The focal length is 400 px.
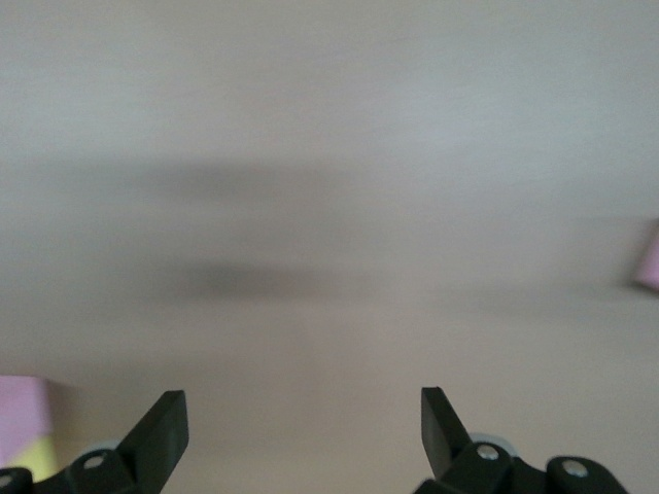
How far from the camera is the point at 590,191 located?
0.330 metres

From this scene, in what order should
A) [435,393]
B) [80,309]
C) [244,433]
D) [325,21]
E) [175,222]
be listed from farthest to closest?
[244,433]
[80,309]
[175,222]
[325,21]
[435,393]

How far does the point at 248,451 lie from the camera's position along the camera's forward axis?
1.329 ft

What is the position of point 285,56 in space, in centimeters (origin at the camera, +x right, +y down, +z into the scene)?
(-3.7, -15.3, 31.6)

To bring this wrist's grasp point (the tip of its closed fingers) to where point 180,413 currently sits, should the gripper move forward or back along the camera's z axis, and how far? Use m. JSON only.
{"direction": "back", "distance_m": 0.021}

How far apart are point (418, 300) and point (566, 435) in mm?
206

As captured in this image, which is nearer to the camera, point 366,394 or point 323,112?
point 323,112

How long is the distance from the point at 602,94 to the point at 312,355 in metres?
0.329

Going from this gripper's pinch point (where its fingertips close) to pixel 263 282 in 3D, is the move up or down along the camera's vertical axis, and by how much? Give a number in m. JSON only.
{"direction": "up", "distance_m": 0.029}

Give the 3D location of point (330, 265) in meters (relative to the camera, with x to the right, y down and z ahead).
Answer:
(-0.002, 0.014, 0.354)

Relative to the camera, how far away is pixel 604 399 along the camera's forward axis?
14.72 inches

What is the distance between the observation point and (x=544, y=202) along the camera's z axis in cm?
33.3

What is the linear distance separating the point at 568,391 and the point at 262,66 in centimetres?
40.1

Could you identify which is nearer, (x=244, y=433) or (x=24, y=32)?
(x=24, y=32)

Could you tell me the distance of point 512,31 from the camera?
305 mm

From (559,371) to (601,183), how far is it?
174mm

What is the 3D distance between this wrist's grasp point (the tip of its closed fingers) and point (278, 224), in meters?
0.204

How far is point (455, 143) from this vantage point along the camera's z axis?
0.326m

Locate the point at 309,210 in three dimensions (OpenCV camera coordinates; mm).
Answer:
(-19, -33, 343)

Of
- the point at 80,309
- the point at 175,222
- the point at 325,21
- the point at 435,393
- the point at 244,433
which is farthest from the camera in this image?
the point at 244,433

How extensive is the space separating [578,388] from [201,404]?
364mm

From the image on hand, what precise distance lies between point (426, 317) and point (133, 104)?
1.026 feet

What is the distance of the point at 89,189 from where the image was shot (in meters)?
0.348

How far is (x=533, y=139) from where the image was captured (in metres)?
0.322

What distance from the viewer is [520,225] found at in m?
0.339

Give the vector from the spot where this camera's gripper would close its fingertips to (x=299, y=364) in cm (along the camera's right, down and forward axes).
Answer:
(-2.0, 5.1, 21.6)
